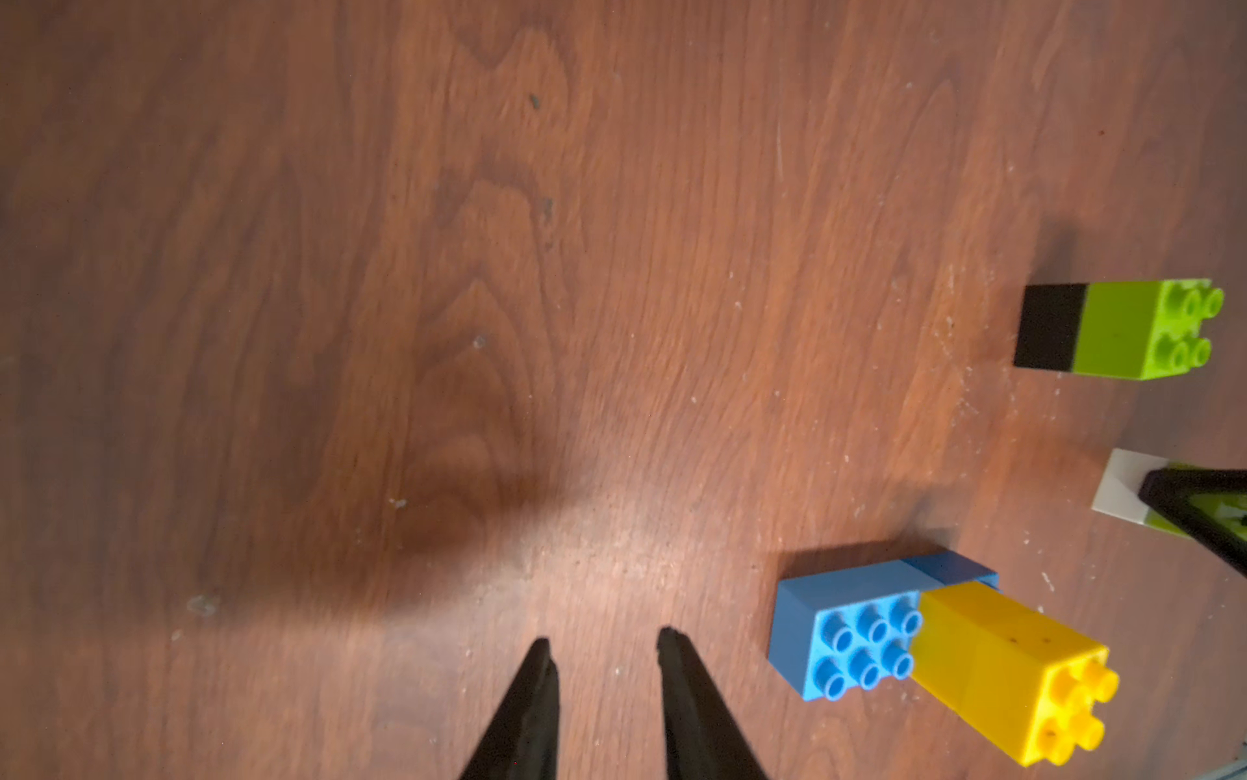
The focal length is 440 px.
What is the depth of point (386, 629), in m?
0.124
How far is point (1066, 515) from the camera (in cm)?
25.1
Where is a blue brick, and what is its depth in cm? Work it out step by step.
Position in the image: (846, 624)
Edge pixels: (770, 647), (920, 620)
Size in the image = √((920 - 770)² + (647 - 620)²) = 152 px
Physical size ≈ 6.3 cm
Depth = focal length · physical size / size in the image = 440 · 6.3 / 152 = 18.2 cm
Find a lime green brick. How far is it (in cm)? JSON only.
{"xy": [1119, 342], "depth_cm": 17.9}
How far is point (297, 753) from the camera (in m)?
0.120
